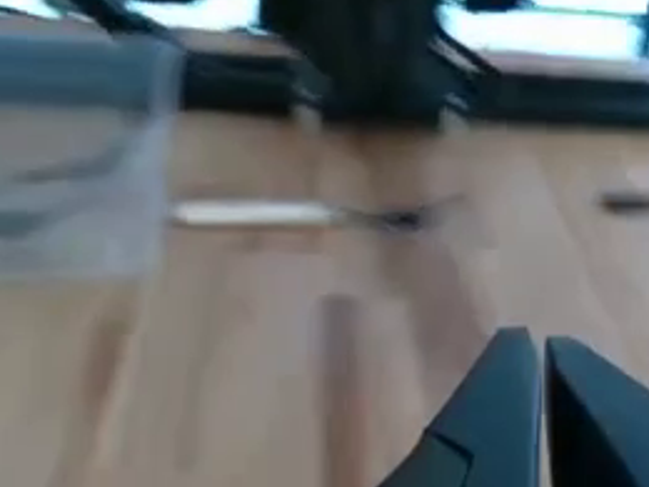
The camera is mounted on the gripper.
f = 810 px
**I want to know how far pixel (373,475) is from the camera.
Options: 6.6 in | 3.4 in | 12.9 in**
12.9 in

**I want to know how far pixel (118,151) is from the camera.
Options: 21.8 in | 46.1 in**
21.8 in

**I want to know how far pixel (103,415) is from the camera.
Options: 14.0 in | 21.1 in**
14.0 in

**I want to know how far pixel (148,108) is from the camera.
Options: 76.9 in | 23.8 in | 42.8 in**
23.8 in

**I want to know how far pixel (323,161) is from the camera.
Options: 21.9 in | 14.1 in**
21.9 in

